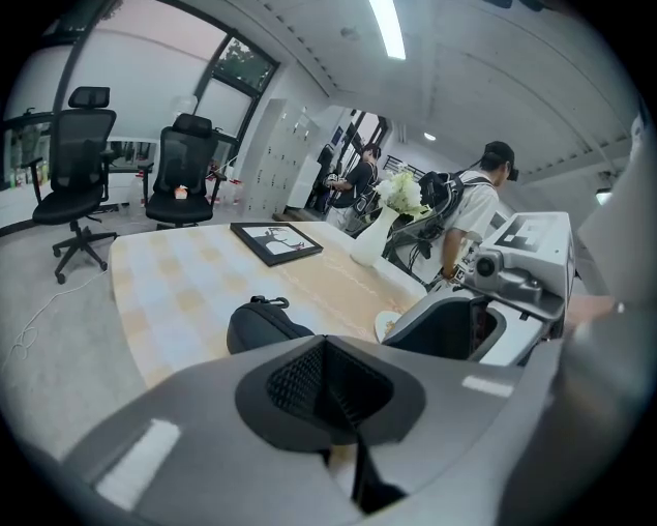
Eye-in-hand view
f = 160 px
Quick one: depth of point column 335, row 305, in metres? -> 0.279 metres
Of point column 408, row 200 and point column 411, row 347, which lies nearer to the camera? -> Point column 411, row 347
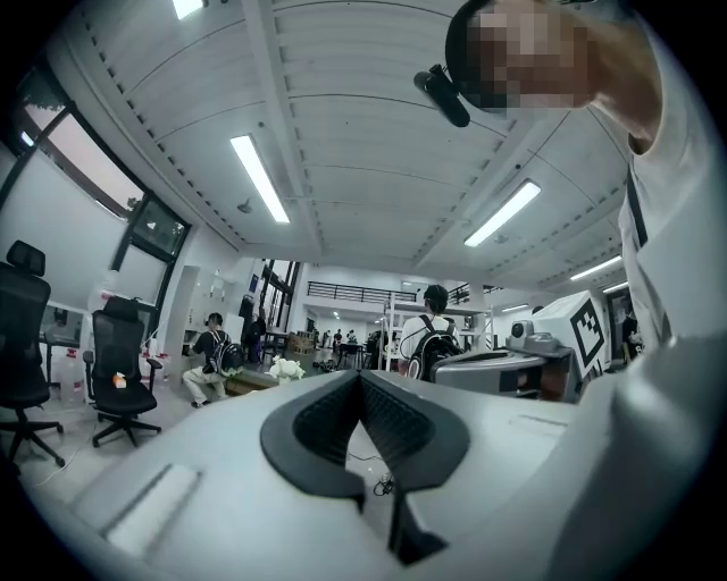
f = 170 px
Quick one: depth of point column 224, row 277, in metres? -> 2.543 metres
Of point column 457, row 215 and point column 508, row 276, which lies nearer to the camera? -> Point column 457, row 215
